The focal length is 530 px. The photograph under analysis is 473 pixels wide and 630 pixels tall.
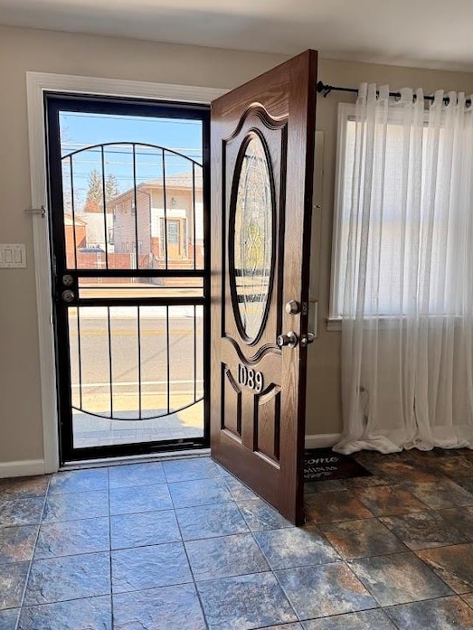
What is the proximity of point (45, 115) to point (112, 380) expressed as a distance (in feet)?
5.03

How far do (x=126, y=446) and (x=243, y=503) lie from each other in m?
0.97

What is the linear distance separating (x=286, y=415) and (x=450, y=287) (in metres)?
1.56

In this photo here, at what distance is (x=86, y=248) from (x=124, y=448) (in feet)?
4.08

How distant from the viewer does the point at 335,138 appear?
10.5 feet

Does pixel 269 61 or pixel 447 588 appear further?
pixel 269 61

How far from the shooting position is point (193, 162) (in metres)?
3.17

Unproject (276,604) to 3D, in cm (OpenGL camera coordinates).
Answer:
(15, -106, -188)

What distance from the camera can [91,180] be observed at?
9.93 ft

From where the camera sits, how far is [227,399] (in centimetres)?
303

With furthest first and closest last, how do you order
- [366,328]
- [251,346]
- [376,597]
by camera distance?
[366,328] > [251,346] > [376,597]

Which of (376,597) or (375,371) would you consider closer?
(376,597)

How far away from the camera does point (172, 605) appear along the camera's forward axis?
1.88m

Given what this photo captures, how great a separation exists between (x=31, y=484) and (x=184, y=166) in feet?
6.57

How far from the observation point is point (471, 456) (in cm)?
331

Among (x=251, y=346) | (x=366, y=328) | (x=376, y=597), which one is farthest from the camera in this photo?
(x=366, y=328)

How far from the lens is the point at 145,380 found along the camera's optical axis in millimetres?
3295

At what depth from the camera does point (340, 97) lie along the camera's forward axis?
3.20m

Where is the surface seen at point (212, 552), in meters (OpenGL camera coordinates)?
(-0.10, -1.02, -2.20)

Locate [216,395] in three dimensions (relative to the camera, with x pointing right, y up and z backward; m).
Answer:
(-0.12, -0.48, -3.12)

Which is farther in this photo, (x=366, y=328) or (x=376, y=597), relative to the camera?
(x=366, y=328)

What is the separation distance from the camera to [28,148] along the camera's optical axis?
9.19 ft

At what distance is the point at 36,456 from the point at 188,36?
2452mm
